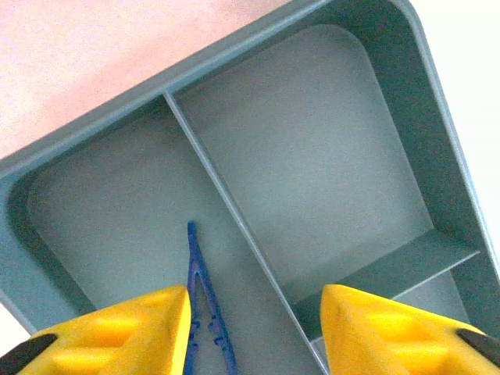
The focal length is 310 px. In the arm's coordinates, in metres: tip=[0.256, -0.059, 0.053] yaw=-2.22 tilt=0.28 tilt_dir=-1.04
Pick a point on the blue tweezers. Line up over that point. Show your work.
Blue tweezers: pixel (198, 269)
Spot straight below the gripper: (245, 252)
Gap right in the picture ≈ -0.020 m
Gap up in the picture ≈ -0.005 m
Picture right, in the arm's axes = (cos(yaw), sin(yaw)) = (cos(-2.22), sin(-2.22)) = (-0.605, -0.797)
Picture up, in the arm's axes = (-sin(yaw), cos(yaw)) = (0.797, -0.605)
Move = gap right · picture right + gap up · picture up = -0.020 · (-0.605, -0.797) + (-0.005) · (0.797, -0.605) = (0.008, 0.019) m
New position = tip + move = (0.256, -0.059) + (0.008, 0.019) = (0.264, -0.040) m
Length of the move = √(0.008² + 0.019²) = 0.021 m
Lined up to begin with (within 0.02 m)? 0.021 ≥ 0.02, so no
